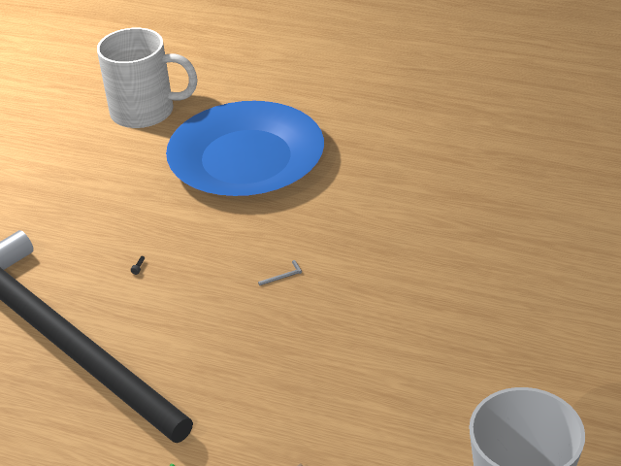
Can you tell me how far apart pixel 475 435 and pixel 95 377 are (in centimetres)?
37.0

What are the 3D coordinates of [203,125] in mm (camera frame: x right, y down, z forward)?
(-126, -126, 1355)

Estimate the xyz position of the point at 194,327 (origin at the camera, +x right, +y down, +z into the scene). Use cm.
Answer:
(-11.3, 9.2, 112.3)

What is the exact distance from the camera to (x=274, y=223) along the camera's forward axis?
1.24m

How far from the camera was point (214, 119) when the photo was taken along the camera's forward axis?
1362 mm

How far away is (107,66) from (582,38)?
0.60 m

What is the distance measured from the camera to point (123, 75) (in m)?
1.33

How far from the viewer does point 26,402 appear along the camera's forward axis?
106.2cm

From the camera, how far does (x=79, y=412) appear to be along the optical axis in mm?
1050

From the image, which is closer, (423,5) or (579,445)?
(579,445)

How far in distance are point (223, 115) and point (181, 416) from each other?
46.8 cm

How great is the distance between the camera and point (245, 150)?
132.8 cm

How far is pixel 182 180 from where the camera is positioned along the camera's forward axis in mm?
1270

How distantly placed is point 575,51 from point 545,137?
0.617ft

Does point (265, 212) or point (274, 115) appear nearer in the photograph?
point (265, 212)

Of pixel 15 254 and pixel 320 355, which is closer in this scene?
pixel 320 355

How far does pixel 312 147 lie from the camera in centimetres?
130.9
